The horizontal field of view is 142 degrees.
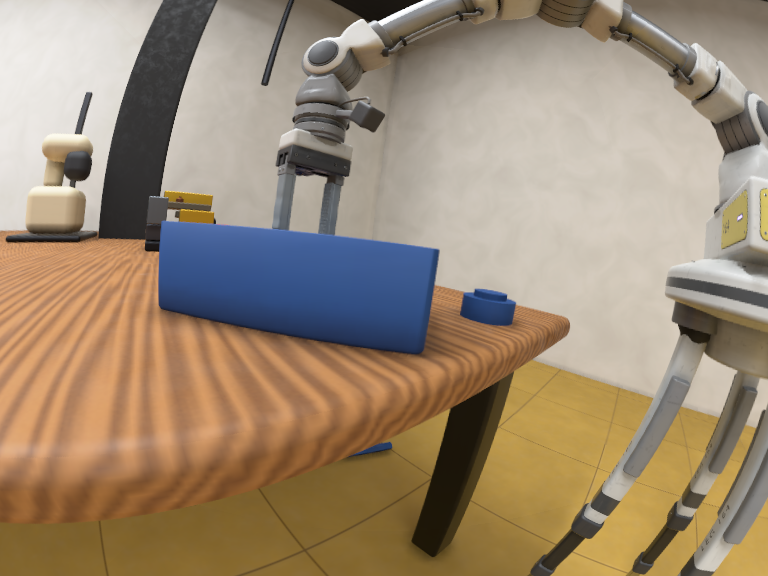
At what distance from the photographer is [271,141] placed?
3001 mm

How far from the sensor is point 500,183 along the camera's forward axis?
2.90 metres

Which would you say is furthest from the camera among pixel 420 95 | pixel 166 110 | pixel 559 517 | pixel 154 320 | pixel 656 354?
pixel 420 95

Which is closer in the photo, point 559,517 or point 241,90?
point 559,517

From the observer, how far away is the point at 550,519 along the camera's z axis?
80.4 centimetres

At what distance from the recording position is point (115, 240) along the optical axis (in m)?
1.07

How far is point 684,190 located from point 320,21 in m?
4.42

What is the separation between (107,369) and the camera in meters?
0.14

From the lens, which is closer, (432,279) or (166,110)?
(432,279)

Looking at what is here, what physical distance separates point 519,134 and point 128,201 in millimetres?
3300

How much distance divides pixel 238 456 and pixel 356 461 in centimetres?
118.9

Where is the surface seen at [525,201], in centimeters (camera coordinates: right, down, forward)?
(137.5, -84.1, 271.5)

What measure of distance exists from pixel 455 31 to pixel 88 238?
4.54 meters

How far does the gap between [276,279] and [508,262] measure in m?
2.93

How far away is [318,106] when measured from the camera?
293 mm

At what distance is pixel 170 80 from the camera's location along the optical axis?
112.5cm

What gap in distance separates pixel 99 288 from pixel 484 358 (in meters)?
0.52

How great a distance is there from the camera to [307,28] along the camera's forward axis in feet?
9.29

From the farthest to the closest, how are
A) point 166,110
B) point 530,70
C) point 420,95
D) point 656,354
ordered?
point 420,95, point 530,70, point 656,354, point 166,110

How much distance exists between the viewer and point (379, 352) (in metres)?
0.28

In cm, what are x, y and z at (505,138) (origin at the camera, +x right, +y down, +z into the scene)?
(127.2, -156.5, 281.2)

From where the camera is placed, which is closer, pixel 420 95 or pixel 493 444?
pixel 493 444

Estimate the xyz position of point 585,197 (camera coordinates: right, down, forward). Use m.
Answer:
(1.800, -0.808, 2.279)
